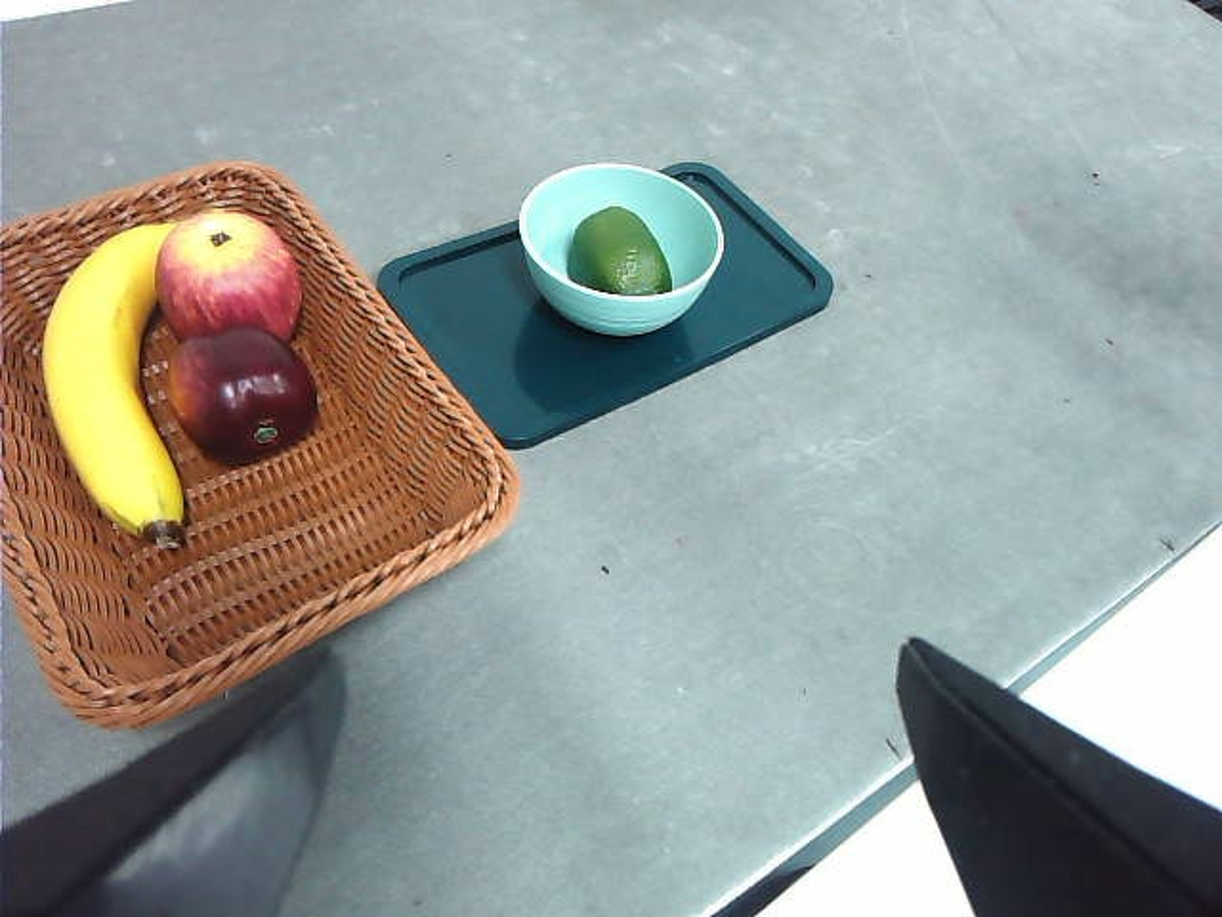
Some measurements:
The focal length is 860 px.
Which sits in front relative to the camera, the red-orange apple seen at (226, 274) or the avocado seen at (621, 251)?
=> Of the red-orange apple seen at (226, 274) and the avocado seen at (621, 251), the camera is closer to the red-orange apple.
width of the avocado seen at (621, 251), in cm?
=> The real-world width of the avocado seen at (621, 251) is close to 5.5 cm.
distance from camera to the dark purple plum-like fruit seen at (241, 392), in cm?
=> The distance from the camera to the dark purple plum-like fruit seen at (241, 392) is 40.0 cm.
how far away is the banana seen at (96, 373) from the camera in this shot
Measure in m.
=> In camera coordinates, the banana seen at (96, 373) has a depth of 0.407 m.
